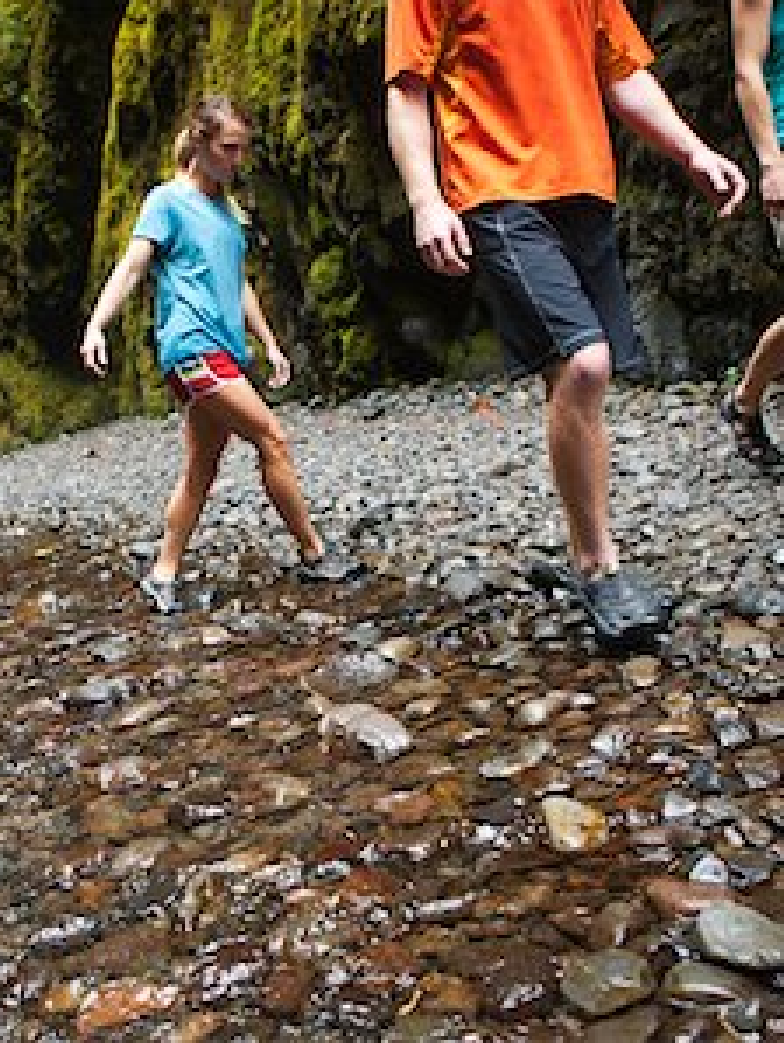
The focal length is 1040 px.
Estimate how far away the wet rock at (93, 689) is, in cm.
363.3
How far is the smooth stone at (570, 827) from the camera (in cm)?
223.8
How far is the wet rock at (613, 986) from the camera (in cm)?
174.0
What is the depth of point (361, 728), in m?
2.904
